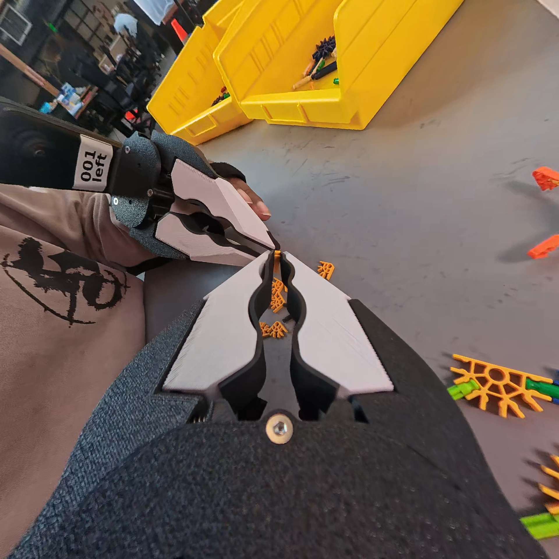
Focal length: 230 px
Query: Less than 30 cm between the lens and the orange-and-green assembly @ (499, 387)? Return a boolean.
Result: True
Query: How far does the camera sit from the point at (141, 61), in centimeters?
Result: 414.8 cm
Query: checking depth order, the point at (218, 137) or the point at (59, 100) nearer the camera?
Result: The point at (218, 137)
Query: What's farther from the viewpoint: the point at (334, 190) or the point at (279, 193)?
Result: The point at (279, 193)
